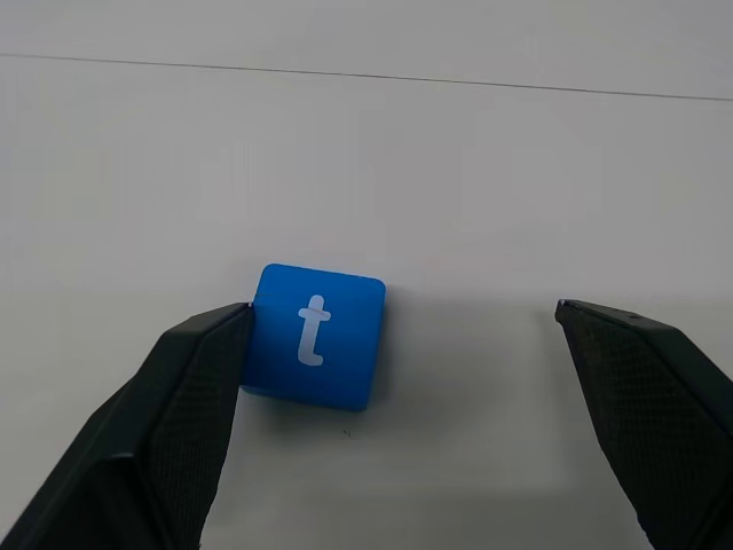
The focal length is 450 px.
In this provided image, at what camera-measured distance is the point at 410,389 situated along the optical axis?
110mm

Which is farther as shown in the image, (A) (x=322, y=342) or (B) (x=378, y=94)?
(B) (x=378, y=94)

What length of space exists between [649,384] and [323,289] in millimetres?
69

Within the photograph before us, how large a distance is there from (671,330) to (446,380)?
0.05m

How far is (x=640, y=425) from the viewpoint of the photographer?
0.07 meters

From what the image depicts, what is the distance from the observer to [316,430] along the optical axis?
10.3 cm

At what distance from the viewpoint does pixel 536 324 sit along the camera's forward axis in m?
0.12

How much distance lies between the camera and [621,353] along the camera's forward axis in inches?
3.06

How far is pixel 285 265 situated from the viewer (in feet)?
0.37

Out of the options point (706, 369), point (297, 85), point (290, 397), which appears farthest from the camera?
point (297, 85)

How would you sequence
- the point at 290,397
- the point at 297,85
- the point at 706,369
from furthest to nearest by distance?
the point at 297,85
the point at 290,397
the point at 706,369

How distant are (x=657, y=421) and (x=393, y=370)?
0.189ft

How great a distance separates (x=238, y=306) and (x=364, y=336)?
0.100ft

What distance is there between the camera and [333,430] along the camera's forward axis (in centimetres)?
10.3

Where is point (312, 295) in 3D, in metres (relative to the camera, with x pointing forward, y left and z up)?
(0.109, 0.012, -0.005)

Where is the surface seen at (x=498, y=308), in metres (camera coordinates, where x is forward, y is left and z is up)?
(0.119, -0.036, -0.009)

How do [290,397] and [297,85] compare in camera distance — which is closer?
[290,397]

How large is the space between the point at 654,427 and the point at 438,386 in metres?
0.05

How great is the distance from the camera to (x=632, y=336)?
2.93 inches

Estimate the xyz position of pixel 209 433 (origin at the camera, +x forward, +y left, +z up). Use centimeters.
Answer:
(7.4, 2.5, -2.6)

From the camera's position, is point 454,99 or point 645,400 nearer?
point 645,400

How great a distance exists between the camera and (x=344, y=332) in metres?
0.10

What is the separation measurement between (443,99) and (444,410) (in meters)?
0.12
